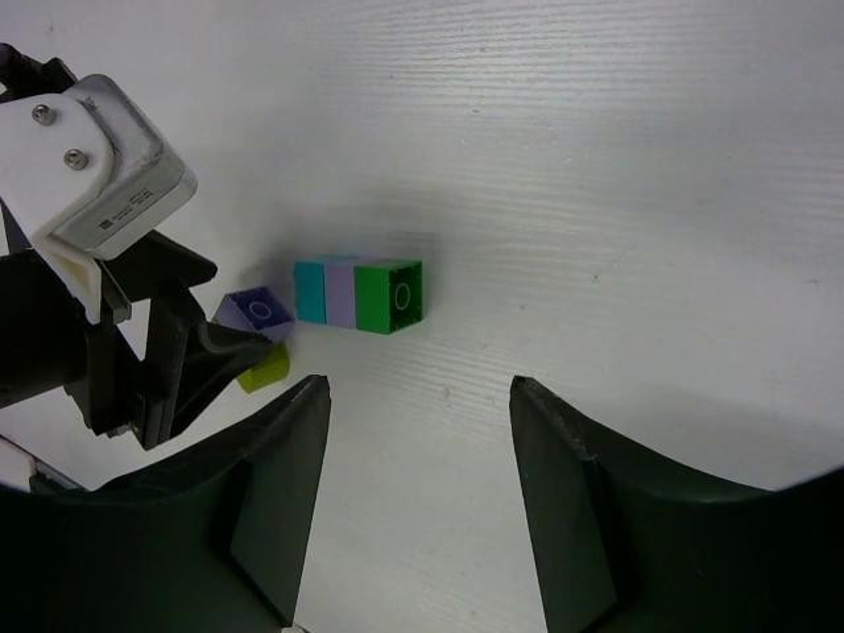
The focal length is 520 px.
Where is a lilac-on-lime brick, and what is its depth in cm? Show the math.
Position in the image: (256, 310)
Edges: (224, 299), (293, 321)
Span in pixels = sqrt((293 - 224)^2 + (321 - 299)^2) = 72 px
True span: about 4.1 cm
Depth = focal length * true span / span in pixels = 520 * 4.1 / 72 = 29.6 cm
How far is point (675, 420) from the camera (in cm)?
21.3
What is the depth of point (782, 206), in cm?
18.1
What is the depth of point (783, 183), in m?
0.179
